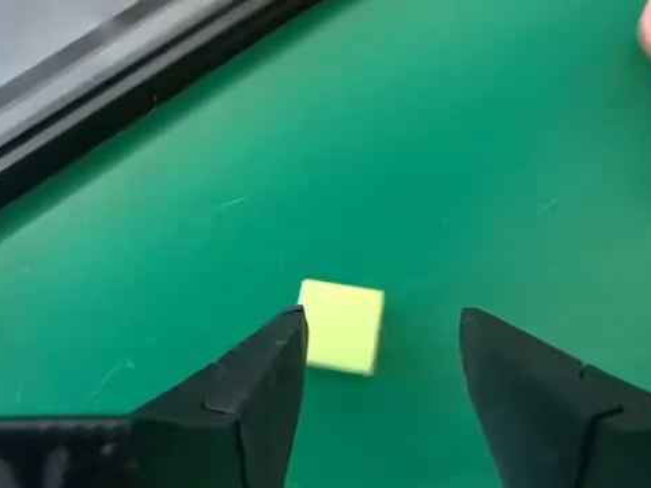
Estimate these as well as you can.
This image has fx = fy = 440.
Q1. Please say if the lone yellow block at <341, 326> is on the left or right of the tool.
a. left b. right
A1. a

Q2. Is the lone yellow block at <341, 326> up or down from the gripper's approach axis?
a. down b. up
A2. a

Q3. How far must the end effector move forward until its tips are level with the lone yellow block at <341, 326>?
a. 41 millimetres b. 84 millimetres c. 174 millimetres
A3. a

